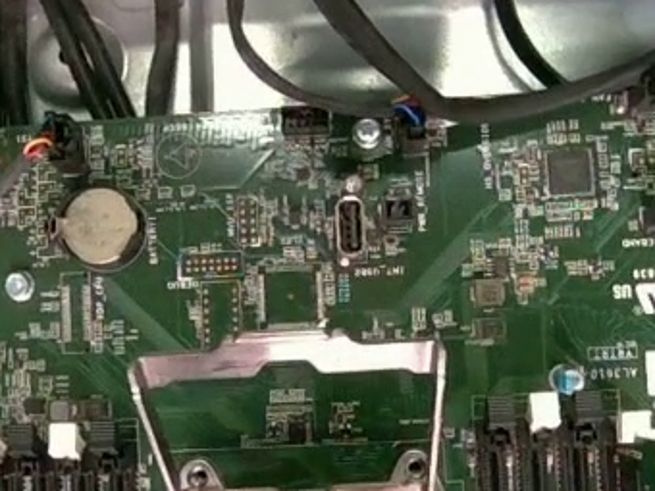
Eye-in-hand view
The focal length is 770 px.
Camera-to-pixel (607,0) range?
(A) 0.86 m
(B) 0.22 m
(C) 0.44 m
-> B
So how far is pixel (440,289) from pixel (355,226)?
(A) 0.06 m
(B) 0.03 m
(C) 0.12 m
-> B
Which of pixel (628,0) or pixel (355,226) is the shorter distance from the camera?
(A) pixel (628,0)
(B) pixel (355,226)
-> B
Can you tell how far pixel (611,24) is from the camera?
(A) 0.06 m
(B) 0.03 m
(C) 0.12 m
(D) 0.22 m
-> D
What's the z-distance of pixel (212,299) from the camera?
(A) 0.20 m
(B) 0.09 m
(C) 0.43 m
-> A
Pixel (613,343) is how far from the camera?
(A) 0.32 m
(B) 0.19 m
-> B
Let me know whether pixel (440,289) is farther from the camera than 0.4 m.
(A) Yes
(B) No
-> B
